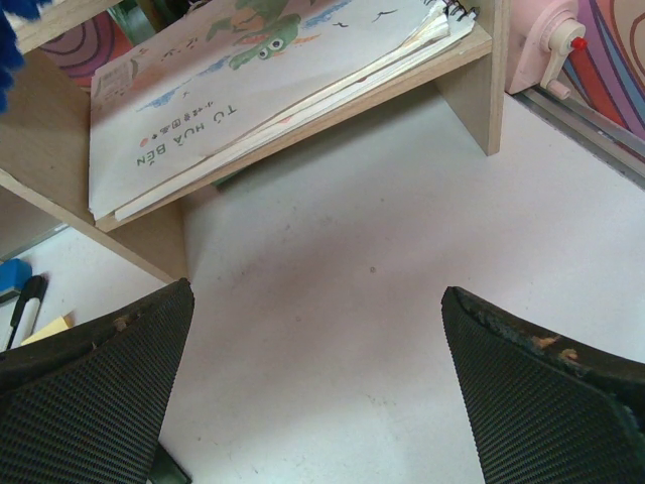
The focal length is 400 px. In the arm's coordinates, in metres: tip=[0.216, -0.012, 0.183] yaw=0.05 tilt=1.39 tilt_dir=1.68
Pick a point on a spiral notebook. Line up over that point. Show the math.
Spiral notebook: pixel (229, 103)
Where the gripper would land: (394, 381)
Offset right in the picture ≈ -0.082 m
Offset up in the picture ≈ 0.172 m
Picture right, in the arm's axes = (cos(yaw), sin(yaw)) = (cos(0.05), sin(0.05)) = (0.999, 0.050)
Picture up, in the arm's axes = (-sin(yaw), cos(yaw)) = (-0.050, 0.999)
Move = offset right · picture right + offset up · picture up = -0.082 · (0.999, 0.050) + 0.172 · (-0.050, 0.999) = (-0.091, 0.168) m
Target = tip + move = (0.216, -0.012) + (-0.091, 0.168) = (0.125, 0.156) m
Length of the move = √((-0.091)² + 0.168²) = 0.191 m
Already lined up (within 0.02 m)? 0.191 ≥ 0.02, so no
